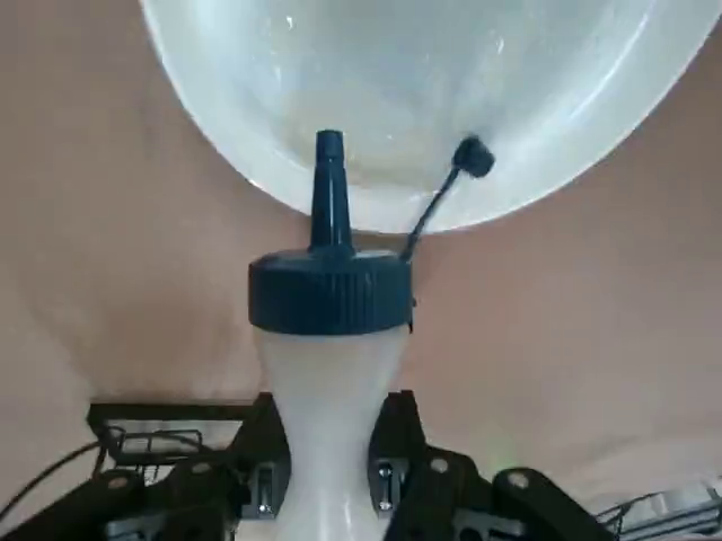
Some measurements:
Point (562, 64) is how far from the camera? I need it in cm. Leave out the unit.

16.6

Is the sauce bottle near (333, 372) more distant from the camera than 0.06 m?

yes

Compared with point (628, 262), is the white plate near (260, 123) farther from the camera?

no

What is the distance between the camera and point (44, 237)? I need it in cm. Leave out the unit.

21.9

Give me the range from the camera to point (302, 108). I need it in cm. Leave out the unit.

17.3

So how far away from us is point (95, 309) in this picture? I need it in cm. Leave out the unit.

26.5

